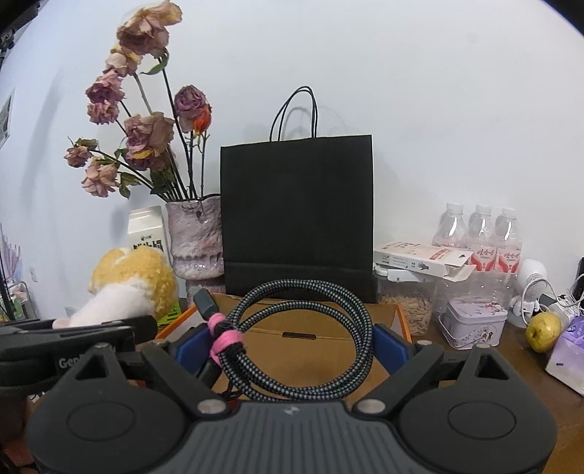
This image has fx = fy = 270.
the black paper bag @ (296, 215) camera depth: 41.9 cm
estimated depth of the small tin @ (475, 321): 35.8 cm
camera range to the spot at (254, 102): 48.1 cm
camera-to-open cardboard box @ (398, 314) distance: 38.7 cm
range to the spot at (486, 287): 42.0 cm
